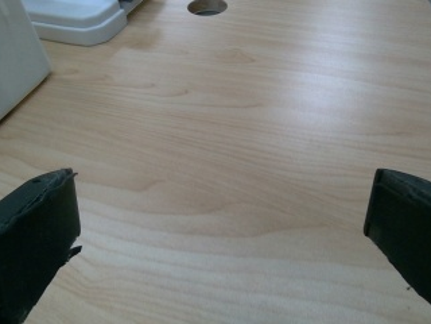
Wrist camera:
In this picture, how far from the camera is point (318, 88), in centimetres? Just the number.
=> 25.9
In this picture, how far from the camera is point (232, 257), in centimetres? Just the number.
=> 16.7
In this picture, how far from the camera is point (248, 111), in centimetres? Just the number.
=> 24.2
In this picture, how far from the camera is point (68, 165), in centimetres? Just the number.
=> 20.8
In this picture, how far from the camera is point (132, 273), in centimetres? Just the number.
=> 16.1
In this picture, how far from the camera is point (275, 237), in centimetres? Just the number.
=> 17.5
